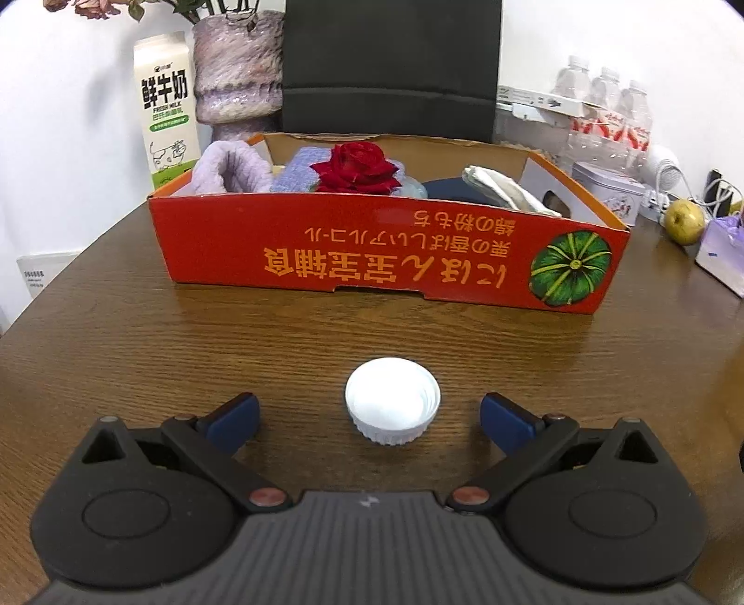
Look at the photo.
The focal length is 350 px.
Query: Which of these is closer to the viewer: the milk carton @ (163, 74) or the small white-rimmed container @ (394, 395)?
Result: small white-rimmed container
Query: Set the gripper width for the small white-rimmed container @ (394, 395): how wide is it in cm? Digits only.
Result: 4.0
